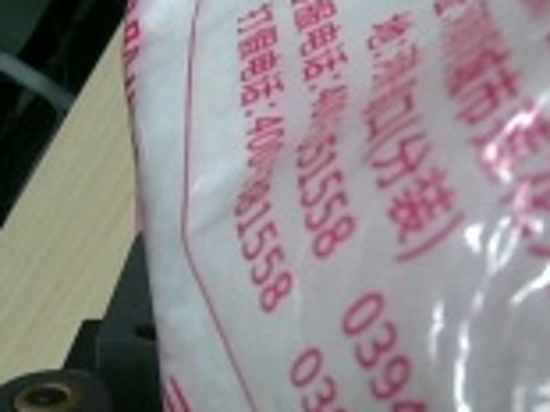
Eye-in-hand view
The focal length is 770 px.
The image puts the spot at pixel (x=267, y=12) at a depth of 8 centimetres.
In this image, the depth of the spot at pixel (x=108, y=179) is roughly 42 centimetres.
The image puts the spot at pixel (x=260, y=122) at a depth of 8 centimetres.
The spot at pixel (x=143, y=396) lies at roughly 9 centimetres from the camera.
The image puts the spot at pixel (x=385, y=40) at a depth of 8 centimetres.
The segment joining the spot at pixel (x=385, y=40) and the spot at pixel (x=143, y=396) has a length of 5 centimetres.
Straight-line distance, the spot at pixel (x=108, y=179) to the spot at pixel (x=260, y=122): 35 centimetres.
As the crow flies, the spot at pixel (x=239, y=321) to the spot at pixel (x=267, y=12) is 3 centimetres.
